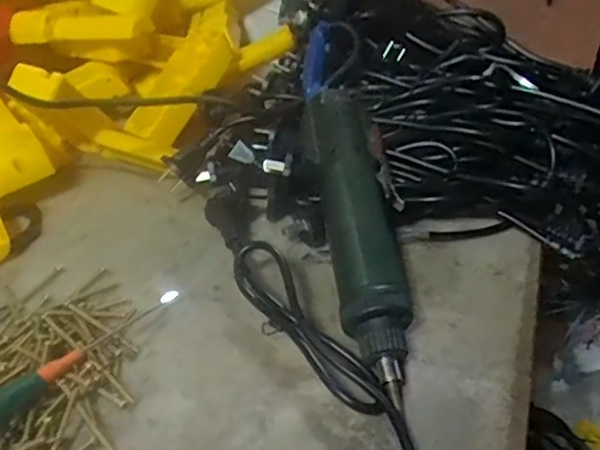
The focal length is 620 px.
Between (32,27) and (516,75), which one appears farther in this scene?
(32,27)

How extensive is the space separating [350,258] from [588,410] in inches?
45.28

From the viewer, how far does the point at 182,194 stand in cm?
50.5

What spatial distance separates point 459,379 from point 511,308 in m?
0.070

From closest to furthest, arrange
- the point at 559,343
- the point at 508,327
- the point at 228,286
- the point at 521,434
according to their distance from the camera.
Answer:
the point at 521,434
the point at 508,327
the point at 228,286
the point at 559,343

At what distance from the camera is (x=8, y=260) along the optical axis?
1.525 ft

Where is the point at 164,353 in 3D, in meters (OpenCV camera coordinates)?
(-0.085, 0.081, 0.388)

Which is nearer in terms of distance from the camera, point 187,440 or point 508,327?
point 187,440

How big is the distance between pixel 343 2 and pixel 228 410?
391mm

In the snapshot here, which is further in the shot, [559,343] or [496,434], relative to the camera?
[559,343]

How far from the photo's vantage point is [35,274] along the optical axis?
1.479 feet

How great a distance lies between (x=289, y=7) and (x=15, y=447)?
419mm

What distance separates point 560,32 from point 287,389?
49.1cm

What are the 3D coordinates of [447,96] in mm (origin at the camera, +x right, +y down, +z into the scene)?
(116, -101, 487)

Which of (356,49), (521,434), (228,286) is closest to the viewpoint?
(521,434)

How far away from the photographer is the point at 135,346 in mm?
390

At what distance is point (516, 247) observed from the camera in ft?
1.426

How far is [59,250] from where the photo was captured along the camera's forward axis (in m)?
0.471

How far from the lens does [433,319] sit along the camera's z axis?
0.397m

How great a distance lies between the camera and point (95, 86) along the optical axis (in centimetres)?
56.3

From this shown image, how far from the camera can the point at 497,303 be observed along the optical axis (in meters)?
0.405

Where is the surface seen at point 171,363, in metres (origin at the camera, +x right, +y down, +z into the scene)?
(-0.079, 0.086, 0.382)

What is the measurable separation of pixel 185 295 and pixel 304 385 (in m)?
0.115
